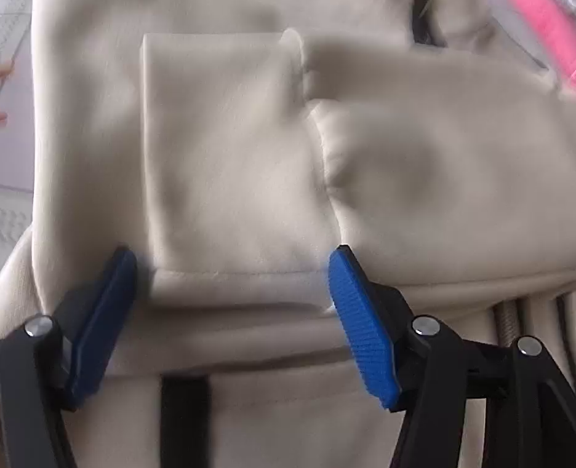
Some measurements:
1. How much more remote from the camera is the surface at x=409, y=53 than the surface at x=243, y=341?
7.8 cm.
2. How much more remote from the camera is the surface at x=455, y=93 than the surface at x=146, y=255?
9.6 cm.
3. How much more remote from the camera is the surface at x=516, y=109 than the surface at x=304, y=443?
11.1 cm.
